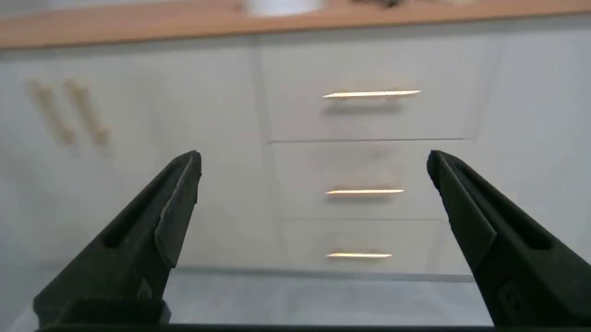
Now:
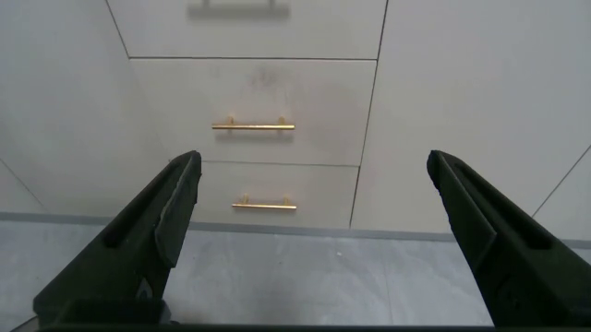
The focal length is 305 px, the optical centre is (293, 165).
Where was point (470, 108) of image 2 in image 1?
[542, 171]
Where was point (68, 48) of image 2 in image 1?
[226, 138]
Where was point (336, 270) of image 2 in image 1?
[418, 312]
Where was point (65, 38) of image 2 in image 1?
[226, 131]
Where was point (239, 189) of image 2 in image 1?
[337, 241]
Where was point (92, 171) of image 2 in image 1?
[211, 229]
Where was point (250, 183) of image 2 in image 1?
[349, 236]
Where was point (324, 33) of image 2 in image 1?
[430, 123]
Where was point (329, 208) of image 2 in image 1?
[414, 255]
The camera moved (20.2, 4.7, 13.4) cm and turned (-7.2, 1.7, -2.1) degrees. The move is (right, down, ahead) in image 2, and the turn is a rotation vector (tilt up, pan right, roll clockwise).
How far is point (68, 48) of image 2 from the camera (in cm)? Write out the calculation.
Match in image 1: (226, 138)
Lens distortion: small
With the camera's turn undone = (226, 138) rotated by (7.2, -1.7, 2.1) degrees = (217, 96)
Shift in x = 217 - 68 = 149 px
Pixels from centre = 217 - 293 = -76 px
Depth = (focal length * move right - pixels from centre * move ahead) / shift = (305 * 20.2 - (-76) * 13.4) / 149 = (6161 - (-1018.4)) / 149 = 7179.4 / 149 = 48.2 cm
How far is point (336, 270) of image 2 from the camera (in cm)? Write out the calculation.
Match in image 1: (418, 312)
Lens distortion: small
With the camera's turn undone = (418, 312) rotated by (7.2, -1.7, 2.1) degrees = (397, 270)
Shift in x = 397 - 336 = 61 px
Pixels from centre = 397 - 293 = 104 px
Depth = (focal length * move right - pixels from centre * move ahead) / shift = (305 * 20.2 - 104 * 13.4) / 61 = (6161 - 1393.6) / 61 = 4767.4 / 61 = 78.2 cm
